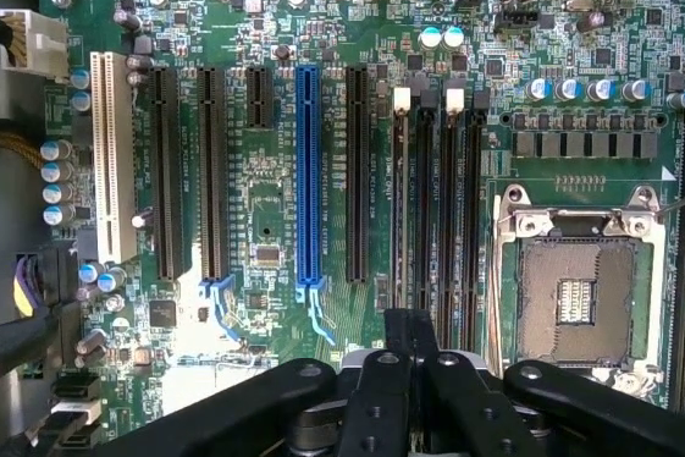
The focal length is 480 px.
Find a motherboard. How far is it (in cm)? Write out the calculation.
Pixel: (307, 150)
Edge pixels: (48, 205), (679, 177)
Apparent span = √((679 − 48)² + (205 − 177)²) = 632 px
True span ≈ 27.3 cm
Depth = focal length × true span / apparent span = 480 × 27.3 / 632 = 20.7 cm
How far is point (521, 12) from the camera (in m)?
0.192
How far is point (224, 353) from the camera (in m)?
0.215
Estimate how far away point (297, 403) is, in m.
0.094
